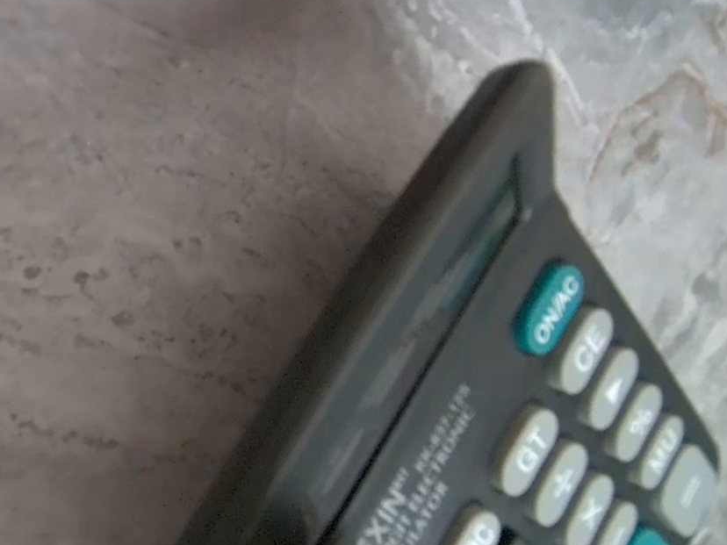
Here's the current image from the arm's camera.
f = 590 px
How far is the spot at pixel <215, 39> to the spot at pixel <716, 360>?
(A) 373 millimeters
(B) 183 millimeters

(B) 183 millimeters

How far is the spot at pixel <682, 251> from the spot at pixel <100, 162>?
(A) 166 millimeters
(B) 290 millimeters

(A) 166 millimeters

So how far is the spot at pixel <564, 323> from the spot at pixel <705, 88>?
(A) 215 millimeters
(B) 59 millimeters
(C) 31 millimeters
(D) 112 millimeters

(D) 112 millimeters

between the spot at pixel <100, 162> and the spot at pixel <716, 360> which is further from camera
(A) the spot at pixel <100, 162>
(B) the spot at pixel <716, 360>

(B) the spot at pixel <716, 360>

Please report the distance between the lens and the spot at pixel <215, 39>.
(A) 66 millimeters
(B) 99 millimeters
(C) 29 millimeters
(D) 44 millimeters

(B) 99 millimeters

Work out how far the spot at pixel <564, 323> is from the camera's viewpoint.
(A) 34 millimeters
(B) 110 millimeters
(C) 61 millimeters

(B) 110 millimeters

